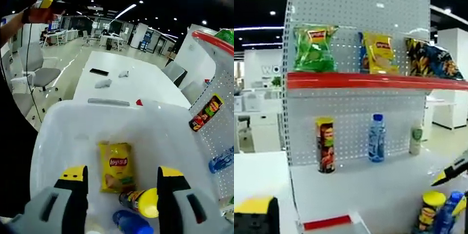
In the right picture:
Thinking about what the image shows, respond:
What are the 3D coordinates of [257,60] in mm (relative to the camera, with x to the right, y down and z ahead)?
(-3138, -1794, 5455)

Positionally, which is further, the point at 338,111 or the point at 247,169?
the point at 247,169

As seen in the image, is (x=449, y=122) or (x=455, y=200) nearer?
(x=455, y=200)

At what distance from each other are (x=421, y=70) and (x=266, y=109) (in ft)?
7.535

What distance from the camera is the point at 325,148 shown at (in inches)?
26.73

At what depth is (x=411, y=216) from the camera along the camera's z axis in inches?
21.05

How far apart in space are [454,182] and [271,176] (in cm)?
88.7

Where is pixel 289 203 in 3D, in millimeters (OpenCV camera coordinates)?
(-277, 376, 729)

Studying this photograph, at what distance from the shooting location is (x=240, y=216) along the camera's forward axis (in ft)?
0.256

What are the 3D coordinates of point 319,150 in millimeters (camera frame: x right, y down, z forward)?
(-117, 126, 686)

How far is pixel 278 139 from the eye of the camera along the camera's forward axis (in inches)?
100.46

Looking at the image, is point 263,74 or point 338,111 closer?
point 338,111

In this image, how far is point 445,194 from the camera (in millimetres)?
576

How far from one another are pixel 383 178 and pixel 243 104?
237.5 centimetres

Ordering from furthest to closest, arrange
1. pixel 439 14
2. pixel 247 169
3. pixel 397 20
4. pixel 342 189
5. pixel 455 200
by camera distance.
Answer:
1. pixel 439 14
2. pixel 247 169
3. pixel 397 20
4. pixel 342 189
5. pixel 455 200

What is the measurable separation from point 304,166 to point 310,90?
316 mm

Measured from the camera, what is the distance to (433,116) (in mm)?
4476

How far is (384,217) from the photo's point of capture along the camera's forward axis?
49.8 centimetres

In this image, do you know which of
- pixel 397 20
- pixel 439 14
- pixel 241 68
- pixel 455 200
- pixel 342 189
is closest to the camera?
pixel 455 200

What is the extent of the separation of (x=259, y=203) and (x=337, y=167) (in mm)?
676

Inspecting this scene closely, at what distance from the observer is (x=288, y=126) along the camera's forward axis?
73.5cm

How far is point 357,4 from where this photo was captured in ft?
2.317

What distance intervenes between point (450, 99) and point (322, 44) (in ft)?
14.030
